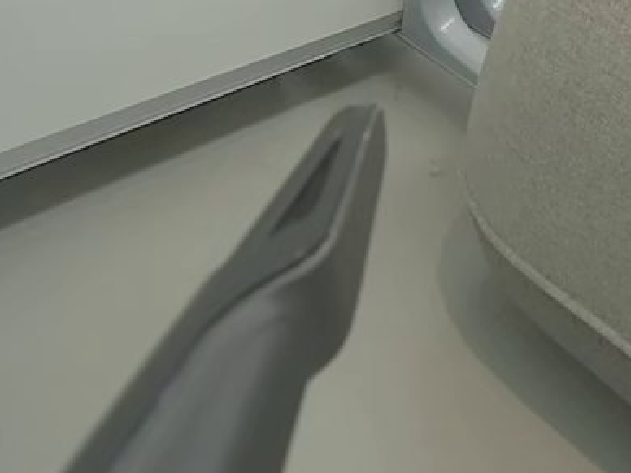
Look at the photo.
Which has the larger distance to the camera, point (275, 264) or point (330, 90)?
point (330, 90)

Depth of point (234, 197) from the viewer? Measure in millimetres. Leave out the unit.
645

Can you tell me whether point (65, 17) or point (348, 184) is closer to the camera?
point (348, 184)

Tell me how far into the scene point (204, 85) sits, measured from the camera. Measure in millimetres. Leave out the unit.
623

What's the distance to point (477, 44) from the camera position? Measure in millimetres. Leave out the unit.
679

How distant is point (234, 197) from point (65, 17)? Measure in millimetres. Leave out the unit.
187

